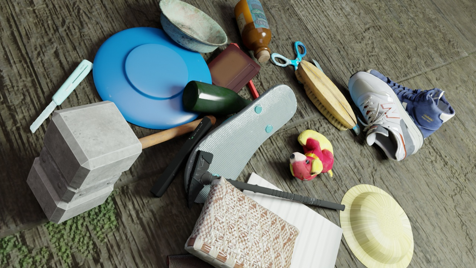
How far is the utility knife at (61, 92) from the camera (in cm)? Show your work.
Edge pixels: (89, 61), (31, 131)
Real span parallel to the image plane: about 15.3 cm
Span in the image = sqrt((89 - 31)^2 + (131 - 61)^2) = 91 px
Focal length: about 340 px
Distance from the camera = focal length * real span / span in the image = 340 * 15.3 / 91 = 57.2 cm
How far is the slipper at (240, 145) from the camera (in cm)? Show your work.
Edge pixels: (186, 192), (290, 88)
Real span parallel to the image plane: about 26.2 cm
Span in the image = sqrt((290 - 186)^2 + (192 - 88)^2) = 147 px
Distance from the camera = focal length * real span / span in the image = 340 * 26.2 / 147 = 60.6 cm
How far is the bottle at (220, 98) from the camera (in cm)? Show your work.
Edge pixels: (182, 94), (250, 103)
Real span parallel to the image plane: about 13.3 cm
Span in the image = sqrt((250 - 182)^2 + (103 - 94)^2) = 69 px
Distance from the camera = focal length * real span / span in the image = 340 * 13.3 / 69 = 65.5 cm
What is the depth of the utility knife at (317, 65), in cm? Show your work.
Edge pixels: (314, 59), (359, 134)
Real span parallel to the image plane: about 21.2 cm
Span in the image = sqrt((359 - 314)^2 + (134 - 59)^2) = 87 px
Distance from the camera = focal length * real span / span in the image = 340 * 21.2 / 87 = 82.9 cm
